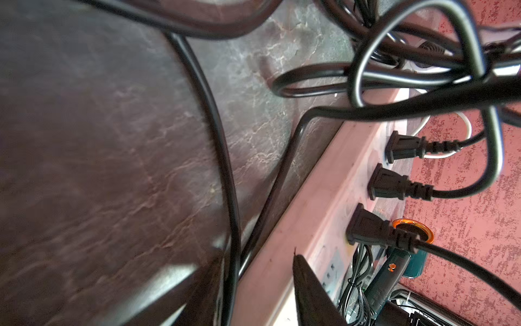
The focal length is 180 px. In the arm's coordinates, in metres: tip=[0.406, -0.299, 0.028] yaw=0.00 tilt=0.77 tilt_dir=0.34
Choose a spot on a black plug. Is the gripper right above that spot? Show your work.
Black plug: at (389, 185)
Where the gripper would land: (244, 252)
Error right in the picture ≈ 0.116 m
Error up in the picture ≈ 0.019 m
Picture right, in the arm's axes = (cos(yaw), sin(yaw)) = (cos(0.00), sin(0.00)) = (1.000, 0.000)
Picture up, in the arm's axes = (-sin(yaw), cos(yaw)) = (0.000, 1.000)
Move = error right × picture right + error up × picture up = 0.116 × (1.000, 0.000) + 0.019 × (0.000, 1.000) = (0.116, 0.019) m
New position = tip + move = (0.406, -0.299) + (0.116, 0.019) = (0.522, -0.280) m
Distance to move = √(0.116² + 0.019²) = 0.118 m
Lined up (within 0.02 m)? 0.118 ≥ 0.02, so no
